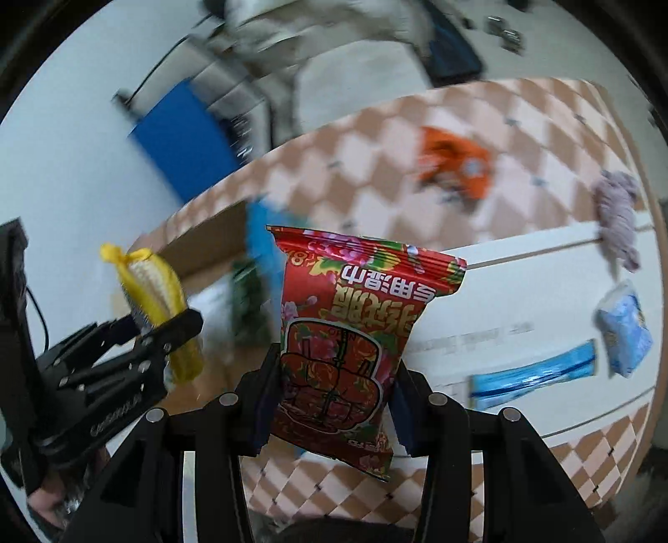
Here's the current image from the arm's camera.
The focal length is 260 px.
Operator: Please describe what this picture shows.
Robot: A gripper holds a red packet with Chinese lettering above a table with a diamond-patterned covering, on which several other packets and an open box are placed.
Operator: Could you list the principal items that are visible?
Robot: Packets, an open box, a table, black grippers, a blue panel
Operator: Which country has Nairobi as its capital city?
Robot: Nairobi is the capital city of Kenya.
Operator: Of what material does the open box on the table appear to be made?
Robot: Brown cardboard
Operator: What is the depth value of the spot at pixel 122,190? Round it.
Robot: 0.60 m.
